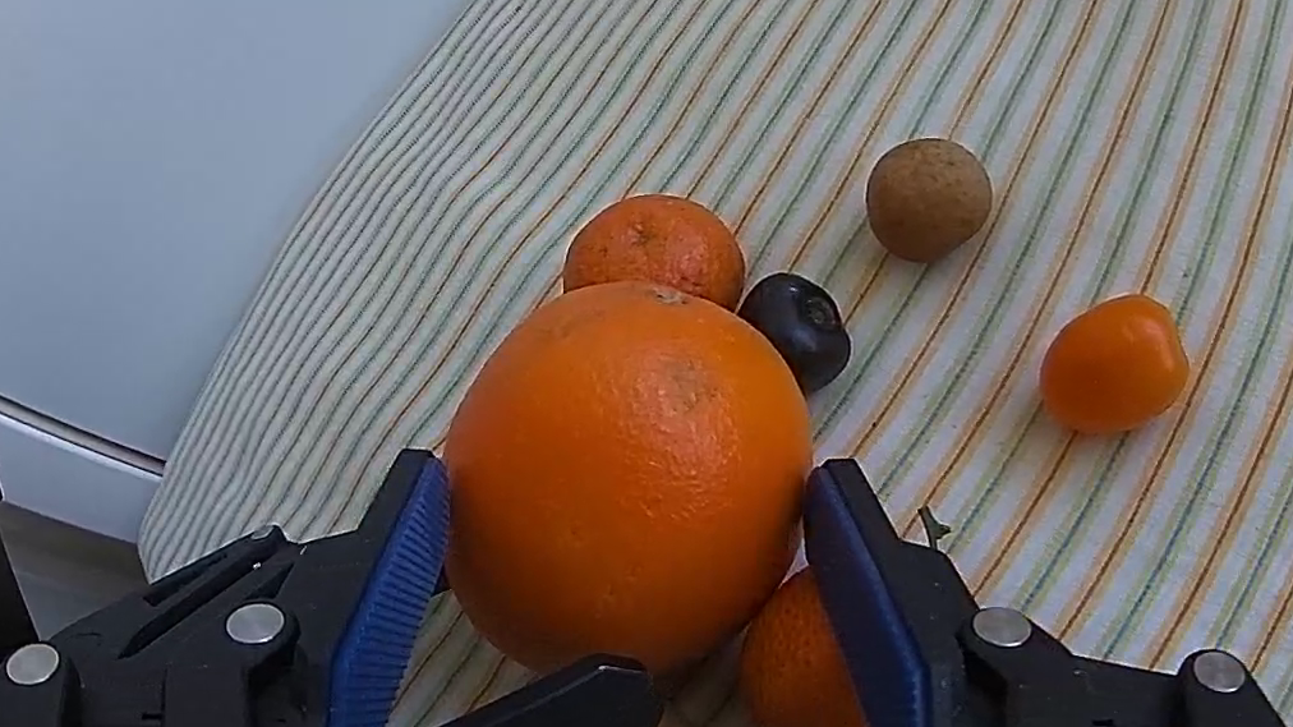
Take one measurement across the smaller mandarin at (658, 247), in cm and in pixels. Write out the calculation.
Real size: about 3.5 cm
Endpoints: (574, 238), (744, 257)
Size in pixels = sqrt((744 - 574)^2 + (257 - 238)^2) = 171 px
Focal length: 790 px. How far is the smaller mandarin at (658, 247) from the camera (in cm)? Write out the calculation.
Distance = focal length * real size / size in pixels = 790 * 3.5 / 171 = 16.2 cm
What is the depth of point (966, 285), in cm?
14.6
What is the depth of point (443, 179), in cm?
24.0
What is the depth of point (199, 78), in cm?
23.9
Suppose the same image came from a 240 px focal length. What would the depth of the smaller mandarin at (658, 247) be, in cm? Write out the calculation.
Distance = focal length * real size / size in pixels = 240 * 3.5 / 171 = 4.9 cm
